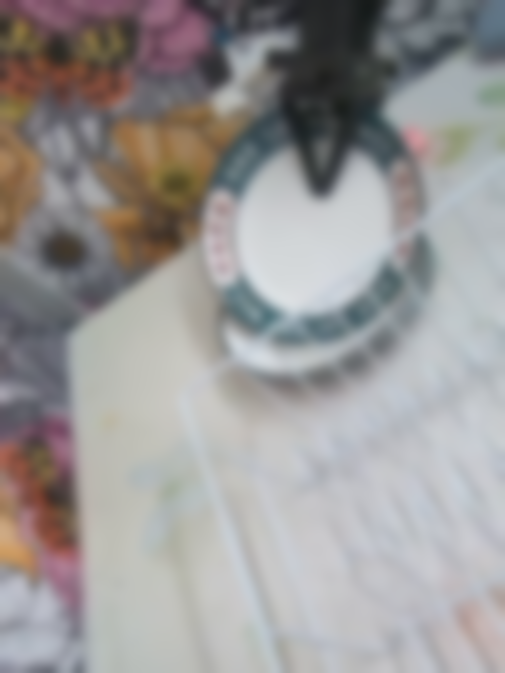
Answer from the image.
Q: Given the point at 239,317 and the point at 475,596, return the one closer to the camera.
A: Looks like the point at 475,596.
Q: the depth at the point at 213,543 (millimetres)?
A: Looks like 486mm.
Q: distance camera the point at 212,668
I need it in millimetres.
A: 415mm, roughly.
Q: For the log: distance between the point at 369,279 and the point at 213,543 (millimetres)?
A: Roughly 259mm in a straight line.
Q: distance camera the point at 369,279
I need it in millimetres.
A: It's about 481mm away.
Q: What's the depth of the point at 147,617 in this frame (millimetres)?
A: About 478mm from the camera.
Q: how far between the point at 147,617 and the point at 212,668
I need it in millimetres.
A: Looks like 86mm.
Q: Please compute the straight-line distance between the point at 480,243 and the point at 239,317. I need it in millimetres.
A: Roughly 204mm in a straight line.
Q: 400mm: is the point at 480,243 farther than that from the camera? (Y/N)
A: Y
